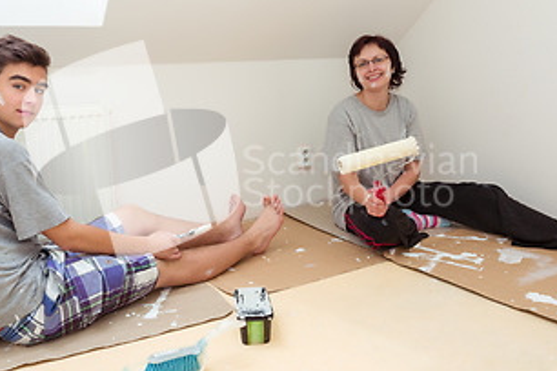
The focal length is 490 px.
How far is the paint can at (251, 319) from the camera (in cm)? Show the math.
Edges: (252, 287), (257, 344)
Actual size ≈ 14.8 cm
Size in the image = √((257 − 252)² + (344 − 287)²) = 57 px
Distance from the camera = focal length × actual size ÷ size in the image = 490 × 14.8 ÷ 57 = 127.2 cm
